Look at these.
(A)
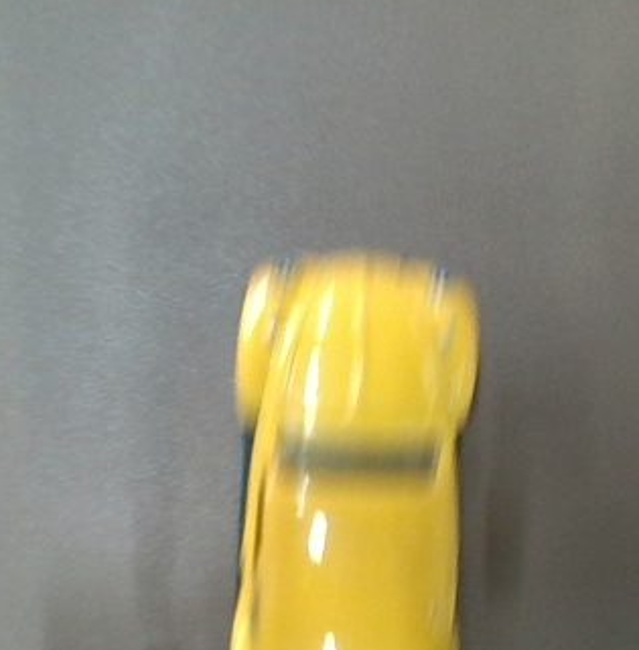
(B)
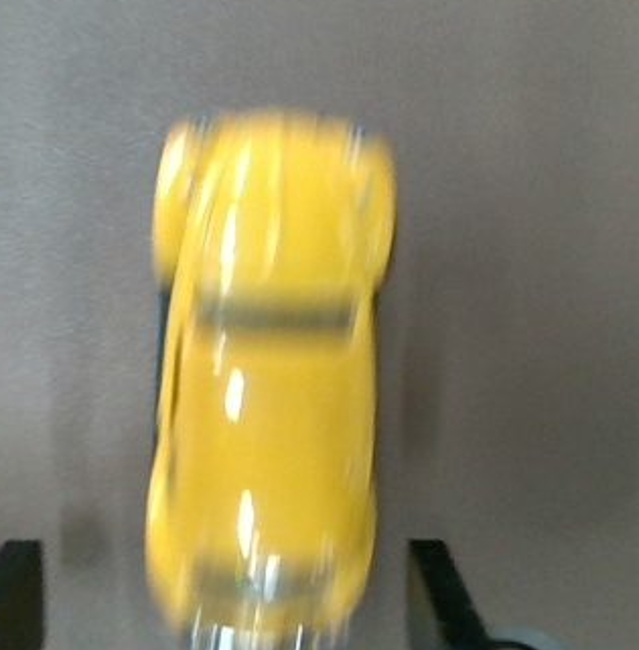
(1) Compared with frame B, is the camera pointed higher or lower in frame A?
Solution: Higher.
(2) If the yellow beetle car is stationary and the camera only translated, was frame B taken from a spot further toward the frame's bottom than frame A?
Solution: Yes.
